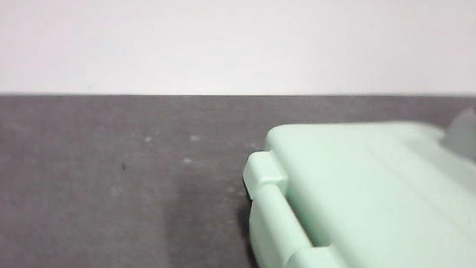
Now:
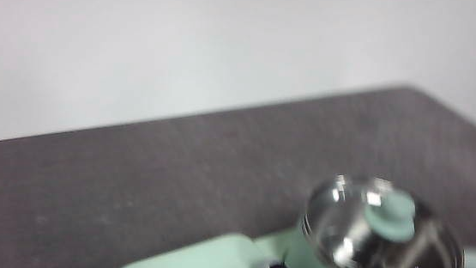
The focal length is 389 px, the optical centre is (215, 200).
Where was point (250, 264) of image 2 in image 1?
[436, 138]
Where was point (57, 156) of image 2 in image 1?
[213, 107]
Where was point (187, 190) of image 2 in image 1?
hidden
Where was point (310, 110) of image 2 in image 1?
out of view
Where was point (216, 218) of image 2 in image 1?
hidden
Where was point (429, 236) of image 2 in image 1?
out of view
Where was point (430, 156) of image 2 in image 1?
out of view
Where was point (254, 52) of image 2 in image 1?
[421, 30]
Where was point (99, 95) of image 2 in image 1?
[258, 60]
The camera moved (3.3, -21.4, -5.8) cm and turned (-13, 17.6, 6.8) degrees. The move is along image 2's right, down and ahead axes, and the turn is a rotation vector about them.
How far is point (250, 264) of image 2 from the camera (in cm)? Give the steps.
In image 1: (436, 138)
Lens distortion: small
With the camera's turn undone = (436, 138) rotated by (13, -17.6, -6.8) degrees = (294, 36)
Parallax in y = 36 - 264 = -228 px
Pixels from centre = 36 - 200 = -164 px
Depth = (focal length * move down - pixels from centre * move ahead) / parallax = (389 * (-21.4) - (-164) * (-5.8)) / (-228) = (-8324.6 - 951.2) / (-228) = -9275.8 / (-228) = 40.7 cm
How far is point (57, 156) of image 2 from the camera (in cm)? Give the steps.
In image 1: (213, 107)
Lens distortion: small
With the camera's turn undone = (213, 107) rotated by (13, -17.6, -6.8) degrees = (64, 6)
Parallax in y = 6 - 156 = -150 px
Pixels from centre = 6 - 200 = -194 px
Depth = (focal length * move down - pixels from centre * move ahead) / parallax = (389 * (-21.4) - (-194) * (-5.8)) / (-150) = (-8324.6 - 1125.2) / (-150) = -9449.8 / (-150) = 63.0 cm
